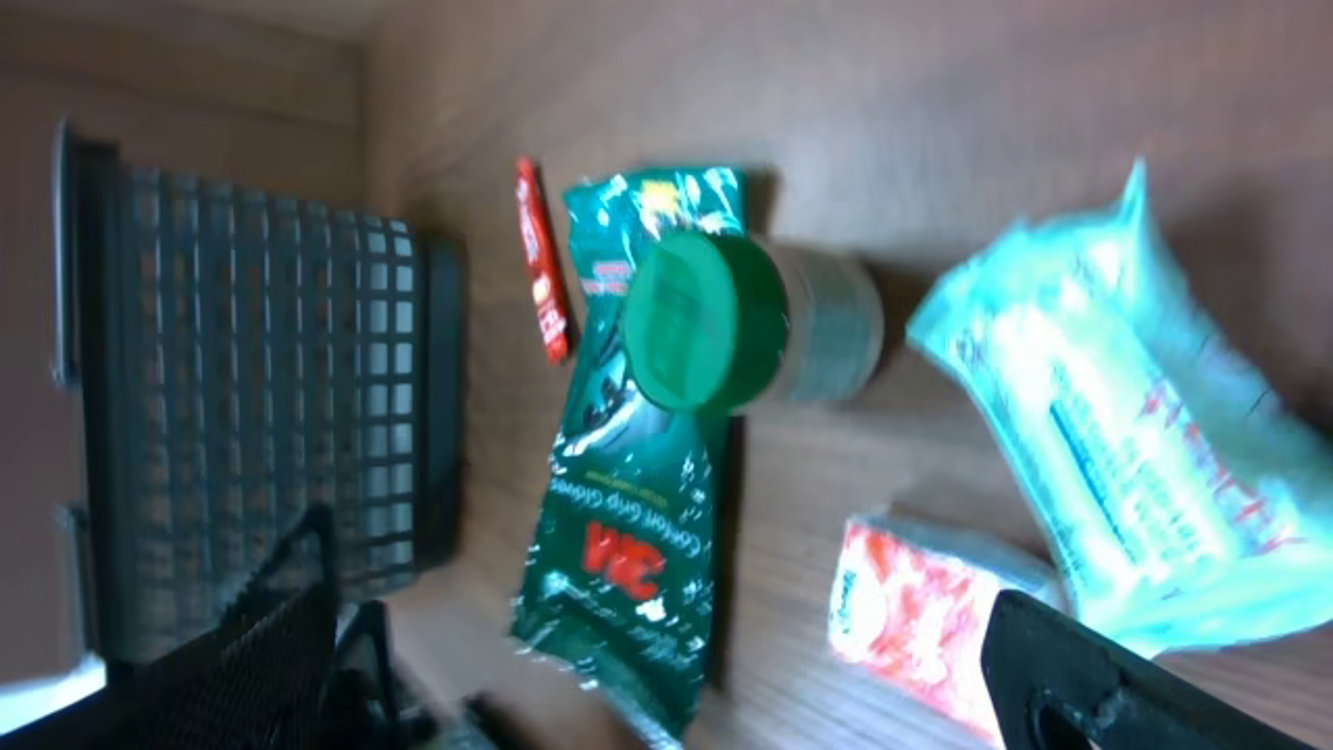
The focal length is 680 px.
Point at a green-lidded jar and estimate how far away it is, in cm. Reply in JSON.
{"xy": [752, 313], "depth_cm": 21.6}
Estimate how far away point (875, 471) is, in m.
0.27
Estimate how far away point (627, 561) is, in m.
0.37
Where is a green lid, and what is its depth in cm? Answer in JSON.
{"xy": [705, 303], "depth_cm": 22.5}
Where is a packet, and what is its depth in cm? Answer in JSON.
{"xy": [613, 605], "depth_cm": 38.1}
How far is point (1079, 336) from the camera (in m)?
0.18
